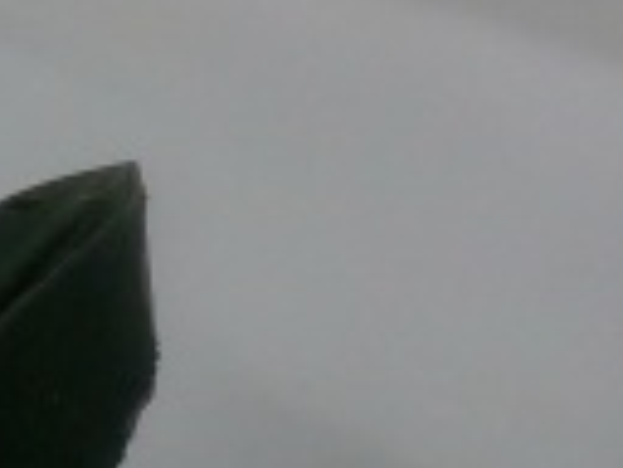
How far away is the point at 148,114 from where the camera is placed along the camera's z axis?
0.253 meters

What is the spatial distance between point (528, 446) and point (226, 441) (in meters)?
0.052

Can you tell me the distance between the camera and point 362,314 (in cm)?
20.4

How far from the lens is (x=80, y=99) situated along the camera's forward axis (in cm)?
26.0

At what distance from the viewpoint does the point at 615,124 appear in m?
0.229

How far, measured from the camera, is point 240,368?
0.201 metres

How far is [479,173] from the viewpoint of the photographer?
8.87 inches

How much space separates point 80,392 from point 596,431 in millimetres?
118

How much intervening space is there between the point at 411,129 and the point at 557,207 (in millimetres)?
40

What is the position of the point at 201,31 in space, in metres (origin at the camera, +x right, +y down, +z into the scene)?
(-0.027, -0.051, 0.272)

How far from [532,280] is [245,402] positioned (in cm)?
5.9

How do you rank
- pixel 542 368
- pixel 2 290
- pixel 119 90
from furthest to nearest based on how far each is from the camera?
pixel 119 90, pixel 542 368, pixel 2 290

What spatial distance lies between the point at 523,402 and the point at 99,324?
4.50 inches

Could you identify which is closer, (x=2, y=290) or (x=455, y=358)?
(x=2, y=290)

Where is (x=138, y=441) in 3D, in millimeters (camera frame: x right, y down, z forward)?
(-29, 36, 193)

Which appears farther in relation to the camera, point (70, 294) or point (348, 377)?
point (348, 377)

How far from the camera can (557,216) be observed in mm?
213

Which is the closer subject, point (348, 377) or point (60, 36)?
point (348, 377)

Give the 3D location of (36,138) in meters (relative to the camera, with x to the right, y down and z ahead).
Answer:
(-0.061, -0.022, 0.252)

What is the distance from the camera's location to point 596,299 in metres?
0.198

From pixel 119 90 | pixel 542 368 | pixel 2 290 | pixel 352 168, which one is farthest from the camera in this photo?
pixel 119 90

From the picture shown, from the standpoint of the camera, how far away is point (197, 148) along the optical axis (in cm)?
24.3

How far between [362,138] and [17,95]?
86 mm
